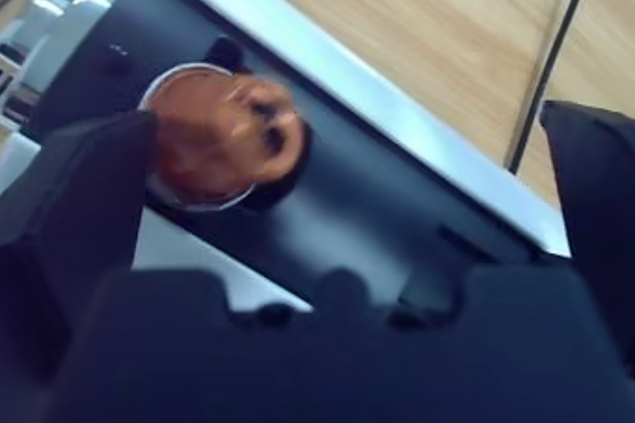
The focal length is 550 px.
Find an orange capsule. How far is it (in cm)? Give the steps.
Position in the image: (226, 131)
Endpoints: (214, 66), (235, 204)
Apparent size = sqrt((235 - 214)**2 + (204 - 66)**2) = 140 px
True size ~ 3.4 cm
Distance from the camera = focal length * true size / apparent size = 550 * 3.4 / 140 = 13.4 cm
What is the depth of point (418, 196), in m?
0.154
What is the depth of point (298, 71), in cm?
14.6
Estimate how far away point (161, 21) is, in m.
0.135
